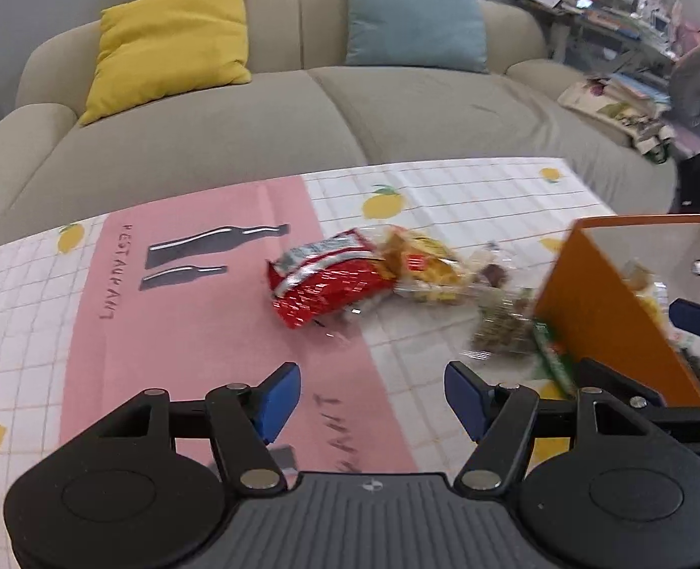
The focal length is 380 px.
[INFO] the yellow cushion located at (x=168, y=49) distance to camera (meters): 0.722
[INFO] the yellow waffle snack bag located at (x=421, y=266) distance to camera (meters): 0.313
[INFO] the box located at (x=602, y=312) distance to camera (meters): 0.250
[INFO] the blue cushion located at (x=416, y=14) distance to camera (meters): 0.896
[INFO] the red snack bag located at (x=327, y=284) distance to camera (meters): 0.317
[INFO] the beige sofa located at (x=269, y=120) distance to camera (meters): 0.648
